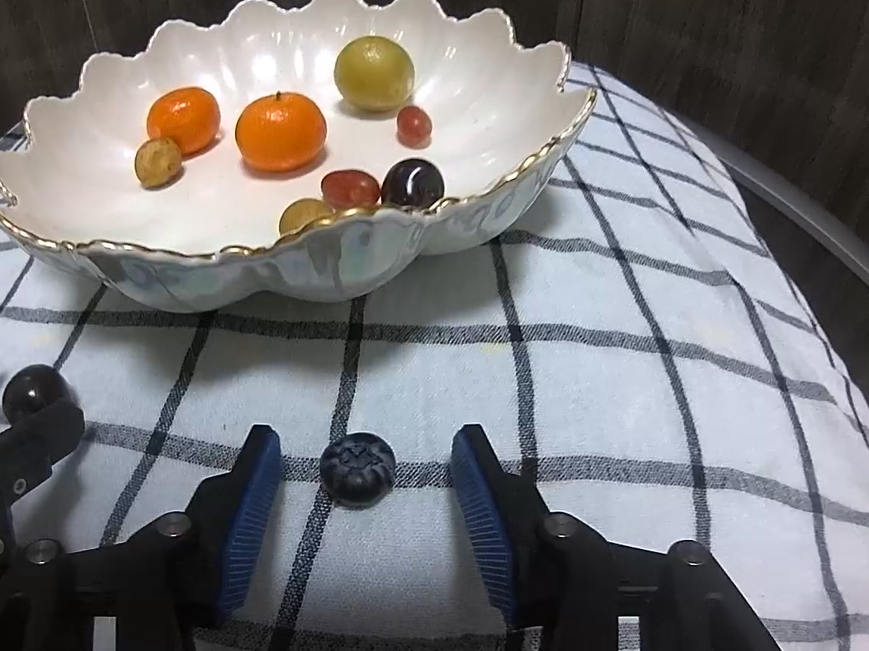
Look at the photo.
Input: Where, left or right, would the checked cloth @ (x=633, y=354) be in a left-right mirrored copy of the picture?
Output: left
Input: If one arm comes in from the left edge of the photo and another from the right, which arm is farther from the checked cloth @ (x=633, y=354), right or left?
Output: left
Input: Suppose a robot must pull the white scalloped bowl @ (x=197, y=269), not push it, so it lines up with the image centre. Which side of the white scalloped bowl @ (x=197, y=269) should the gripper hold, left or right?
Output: right
